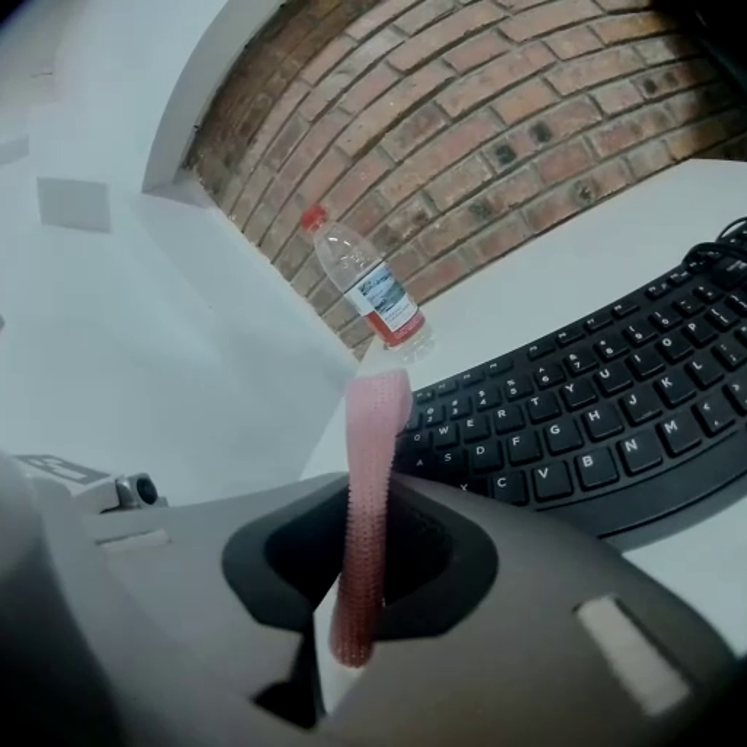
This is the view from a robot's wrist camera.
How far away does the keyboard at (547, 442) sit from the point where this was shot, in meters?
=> 0.082 m
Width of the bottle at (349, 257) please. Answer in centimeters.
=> 6.0 cm
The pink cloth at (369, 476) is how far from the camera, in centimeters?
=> 8.4 cm
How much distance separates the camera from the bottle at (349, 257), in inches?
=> 9.1 in
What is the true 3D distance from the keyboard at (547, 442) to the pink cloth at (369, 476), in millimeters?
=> 83 mm
